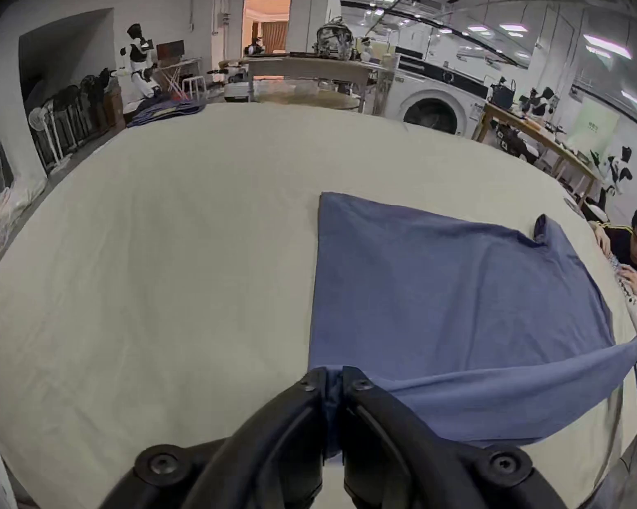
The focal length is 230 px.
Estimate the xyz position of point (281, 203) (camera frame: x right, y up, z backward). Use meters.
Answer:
(-0.055, 0.075, -0.337)

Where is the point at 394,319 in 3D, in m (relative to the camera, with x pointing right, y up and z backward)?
(0.081, -0.069, -0.234)

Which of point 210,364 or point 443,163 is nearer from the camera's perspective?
point 210,364

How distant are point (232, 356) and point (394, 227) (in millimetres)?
269

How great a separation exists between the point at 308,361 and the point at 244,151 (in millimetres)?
424

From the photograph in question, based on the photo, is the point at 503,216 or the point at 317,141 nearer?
the point at 503,216

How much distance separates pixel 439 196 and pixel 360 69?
1224 millimetres

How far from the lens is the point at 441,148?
616 mm

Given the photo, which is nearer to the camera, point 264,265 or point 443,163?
point 264,265

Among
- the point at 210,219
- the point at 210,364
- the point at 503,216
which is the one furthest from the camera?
the point at 503,216

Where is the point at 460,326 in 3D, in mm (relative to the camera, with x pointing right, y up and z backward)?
(167, -83, -233)

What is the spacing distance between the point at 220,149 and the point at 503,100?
222.6 cm

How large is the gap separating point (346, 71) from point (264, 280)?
1.440m

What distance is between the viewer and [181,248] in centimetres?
26.4

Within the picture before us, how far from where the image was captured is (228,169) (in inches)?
15.42

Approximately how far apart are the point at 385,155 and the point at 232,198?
36.5 cm

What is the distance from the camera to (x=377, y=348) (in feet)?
0.692

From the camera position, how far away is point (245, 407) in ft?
0.538

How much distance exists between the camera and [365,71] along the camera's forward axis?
3.699ft

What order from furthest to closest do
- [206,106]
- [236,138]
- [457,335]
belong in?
1. [206,106]
2. [236,138]
3. [457,335]

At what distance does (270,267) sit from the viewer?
26.1 centimetres

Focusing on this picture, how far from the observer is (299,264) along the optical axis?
268 mm

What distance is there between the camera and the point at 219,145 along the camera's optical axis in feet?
1.513
